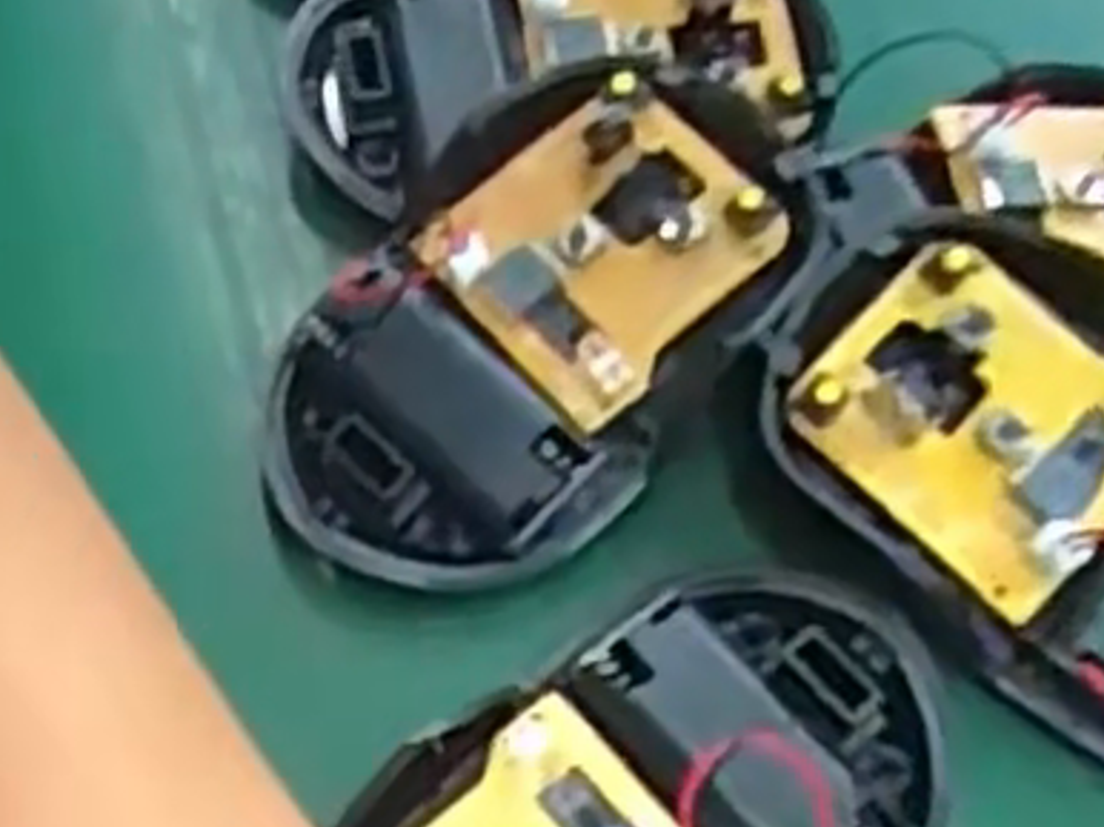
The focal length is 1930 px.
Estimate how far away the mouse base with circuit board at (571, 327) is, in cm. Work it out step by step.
Edges: (738, 100), (333, 566)
Physical span ≈ 9.8 cm
Span in the image = √((738 - 333)² + (566 - 100)²) = 617 px
Depth = focal length · physical span / span in the image = 1930 · 9.8 / 617 = 30.7 cm
